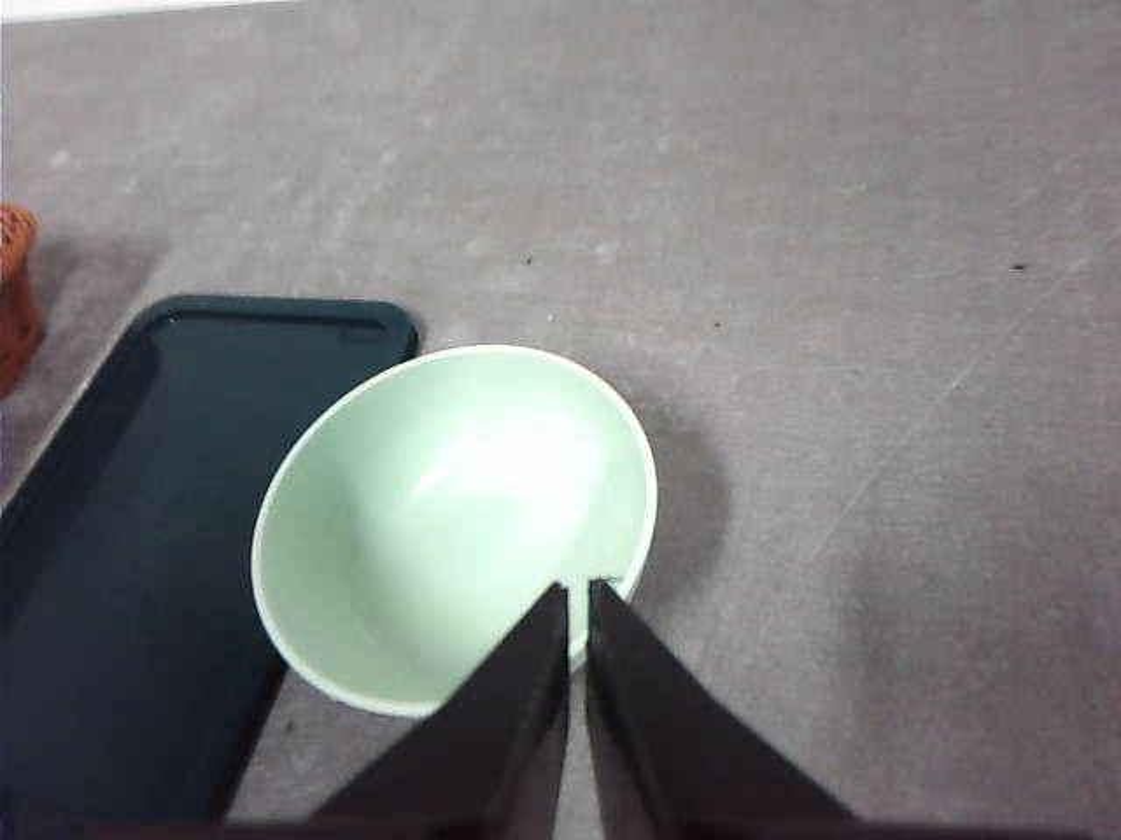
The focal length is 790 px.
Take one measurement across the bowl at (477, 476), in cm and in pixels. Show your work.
Real size ≈ 13.7 cm
Edge pixels: (253, 588), (652, 463)
Size in pixels = sqrt((652 - 253)^2 + (588 - 463)^2) = 418 px
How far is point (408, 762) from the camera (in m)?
0.075
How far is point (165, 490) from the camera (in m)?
0.353
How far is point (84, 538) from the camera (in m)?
0.345
